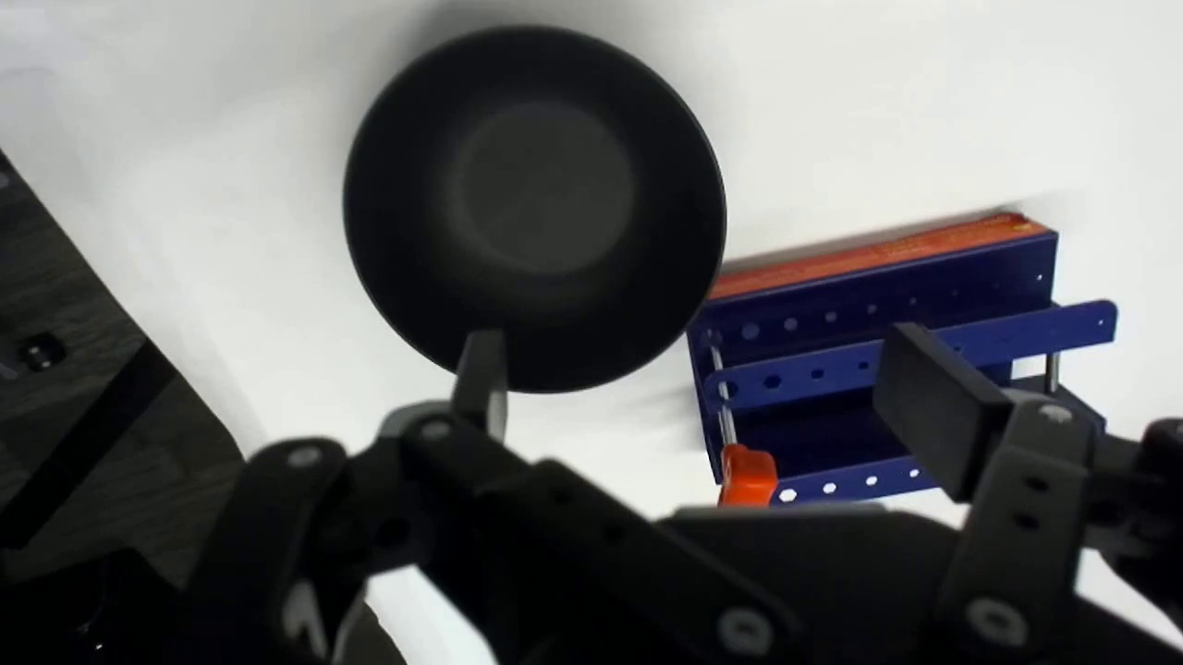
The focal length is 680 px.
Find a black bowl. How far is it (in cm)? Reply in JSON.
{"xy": [541, 186], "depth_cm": 37.4}
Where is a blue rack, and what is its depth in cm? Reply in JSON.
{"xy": [823, 370], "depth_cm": 36.0}
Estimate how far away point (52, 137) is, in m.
0.374
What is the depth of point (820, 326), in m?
0.388
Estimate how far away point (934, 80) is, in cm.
35.3
